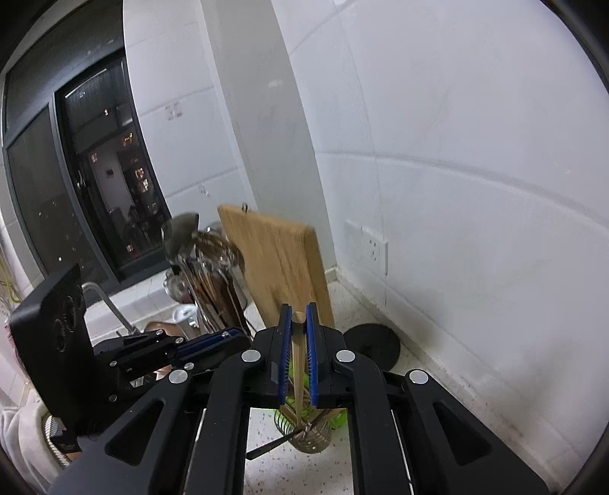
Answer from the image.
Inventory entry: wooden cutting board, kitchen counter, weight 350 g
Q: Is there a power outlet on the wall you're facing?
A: Yes, there is
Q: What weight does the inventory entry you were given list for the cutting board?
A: 350 g
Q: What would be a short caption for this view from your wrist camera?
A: Gripper working at a kitchen counter
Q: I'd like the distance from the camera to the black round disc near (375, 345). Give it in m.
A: 0.514
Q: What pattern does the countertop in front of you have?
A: Small dark speckles
